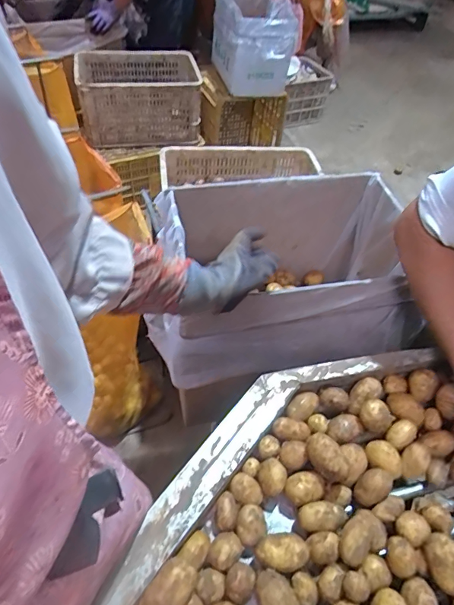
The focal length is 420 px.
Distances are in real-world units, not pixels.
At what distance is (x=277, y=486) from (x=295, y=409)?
0.108 metres

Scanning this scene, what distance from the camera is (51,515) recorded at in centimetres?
24.0

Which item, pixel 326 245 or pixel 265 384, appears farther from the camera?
pixel 326 245

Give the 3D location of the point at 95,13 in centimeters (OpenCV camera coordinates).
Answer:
(-59.5, -131.0, 196.1)

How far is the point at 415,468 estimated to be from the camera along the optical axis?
52.8 centimetres

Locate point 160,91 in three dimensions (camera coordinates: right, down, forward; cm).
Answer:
(-30.2, -96.4, 196.4)

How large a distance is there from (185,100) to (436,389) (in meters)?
1.784

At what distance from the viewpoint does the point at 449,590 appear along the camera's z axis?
17.53 inches

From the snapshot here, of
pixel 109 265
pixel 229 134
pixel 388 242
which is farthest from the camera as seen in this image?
pixel 229 134

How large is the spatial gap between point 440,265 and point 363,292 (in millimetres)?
125

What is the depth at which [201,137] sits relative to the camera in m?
1.981

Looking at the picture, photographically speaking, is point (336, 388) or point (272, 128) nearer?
point (336, 388)

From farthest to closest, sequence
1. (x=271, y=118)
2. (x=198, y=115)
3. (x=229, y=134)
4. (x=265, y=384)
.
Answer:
(x=229, y=134) > (x=271, y=118) > (x=198, y=115) > (x=265, y=384)

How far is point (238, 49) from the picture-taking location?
1.668 meters

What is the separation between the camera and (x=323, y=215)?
2.906 ft

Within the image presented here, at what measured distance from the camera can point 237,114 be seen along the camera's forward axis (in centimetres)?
235.8

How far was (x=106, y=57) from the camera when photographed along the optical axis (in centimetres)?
199.7

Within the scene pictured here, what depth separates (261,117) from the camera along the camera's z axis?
2202 mm

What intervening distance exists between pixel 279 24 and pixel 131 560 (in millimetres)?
1971

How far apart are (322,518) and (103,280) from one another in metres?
0.363

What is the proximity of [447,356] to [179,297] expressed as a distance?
0.389 meters

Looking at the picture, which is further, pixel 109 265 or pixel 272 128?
pixel 272 128

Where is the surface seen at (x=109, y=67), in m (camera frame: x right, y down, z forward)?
(-0.547, -1.099, 2.015)
